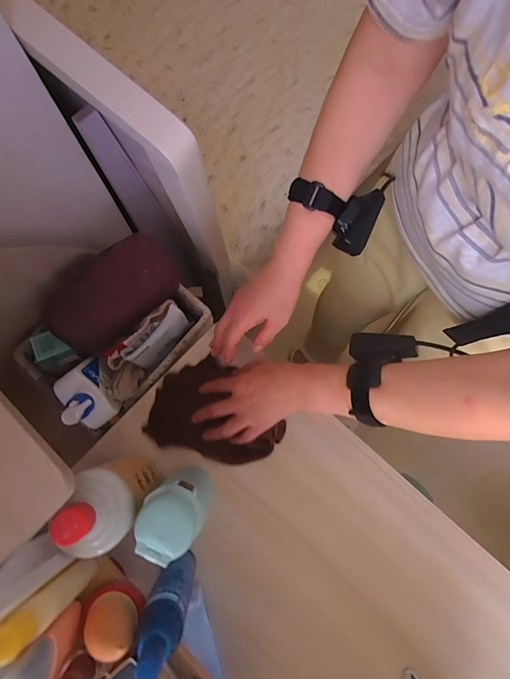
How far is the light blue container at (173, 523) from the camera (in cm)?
38.5
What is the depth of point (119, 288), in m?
0.51
